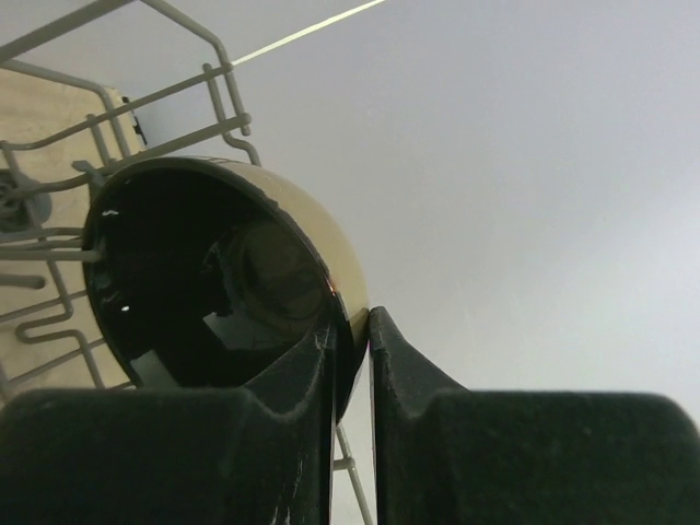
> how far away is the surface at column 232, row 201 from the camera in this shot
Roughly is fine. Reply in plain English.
From where the picture was taken, the surface at column 232, row 201 is about 16 centimeters away.
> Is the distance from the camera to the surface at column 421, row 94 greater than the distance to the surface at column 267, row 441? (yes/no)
yes
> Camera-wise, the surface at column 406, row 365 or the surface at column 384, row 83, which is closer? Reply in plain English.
Between the surface at column 406, row 365 and the surface at column 384, row 83, the lens is nearest to the surface at column 406, row 365.
